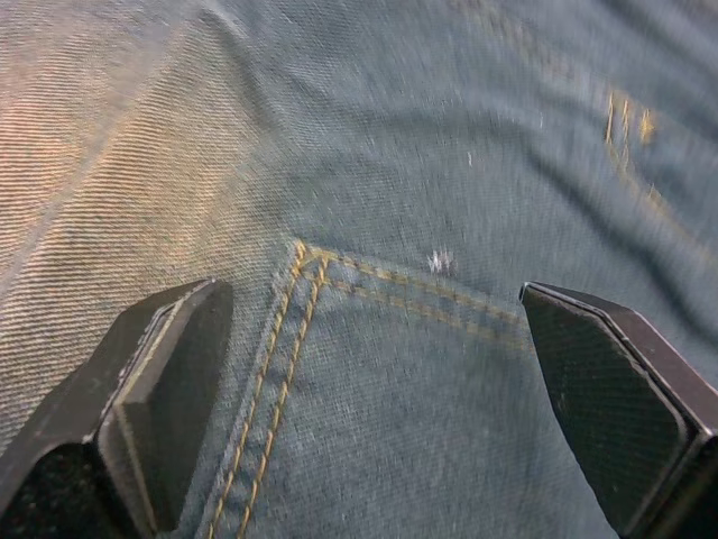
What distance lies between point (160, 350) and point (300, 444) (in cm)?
3.7

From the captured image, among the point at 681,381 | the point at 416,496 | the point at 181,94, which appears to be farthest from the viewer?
the point at 181,94

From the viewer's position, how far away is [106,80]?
0.112m

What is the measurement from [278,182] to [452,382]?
6.6 centimetres

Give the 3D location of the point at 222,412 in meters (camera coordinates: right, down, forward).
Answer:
(-0.027, 0.029, 0.089)

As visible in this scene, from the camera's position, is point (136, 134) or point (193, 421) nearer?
point (193, 421)

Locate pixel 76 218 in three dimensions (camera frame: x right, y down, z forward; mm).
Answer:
(-61, -11, 94)

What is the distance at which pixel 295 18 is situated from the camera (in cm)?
12.9

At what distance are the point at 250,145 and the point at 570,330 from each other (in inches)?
3.43

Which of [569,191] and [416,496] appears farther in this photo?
[569,191]

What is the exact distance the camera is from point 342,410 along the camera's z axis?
0.095 meters

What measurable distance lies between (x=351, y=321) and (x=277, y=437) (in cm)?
3.0

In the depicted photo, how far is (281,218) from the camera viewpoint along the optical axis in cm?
11.0

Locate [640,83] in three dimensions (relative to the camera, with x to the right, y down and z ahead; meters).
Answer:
(0.113, -0.074, 0.173)

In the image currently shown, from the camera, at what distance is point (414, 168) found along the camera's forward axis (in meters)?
0.125

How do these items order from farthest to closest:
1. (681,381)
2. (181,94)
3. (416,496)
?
(181,94)
(416,496)
(681,381)

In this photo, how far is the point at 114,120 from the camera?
107 millimetres

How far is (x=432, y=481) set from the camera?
9.5 centimetres

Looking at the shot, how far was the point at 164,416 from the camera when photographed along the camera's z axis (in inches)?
2.56

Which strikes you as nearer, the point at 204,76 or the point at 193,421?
the point at 193,421

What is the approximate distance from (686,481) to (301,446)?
0.064 m

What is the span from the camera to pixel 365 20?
13.6 centimetres

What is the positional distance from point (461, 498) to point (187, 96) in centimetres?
11.8
